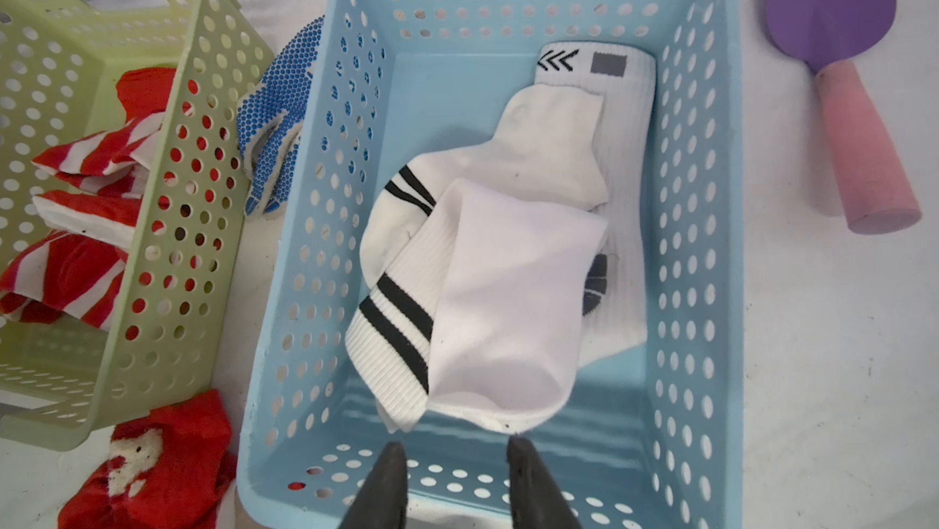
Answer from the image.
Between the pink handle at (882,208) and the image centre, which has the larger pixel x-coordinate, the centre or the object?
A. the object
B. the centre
A
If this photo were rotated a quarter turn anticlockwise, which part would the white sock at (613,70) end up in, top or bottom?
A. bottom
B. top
B
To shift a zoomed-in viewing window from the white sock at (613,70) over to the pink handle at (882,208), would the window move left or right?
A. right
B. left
A
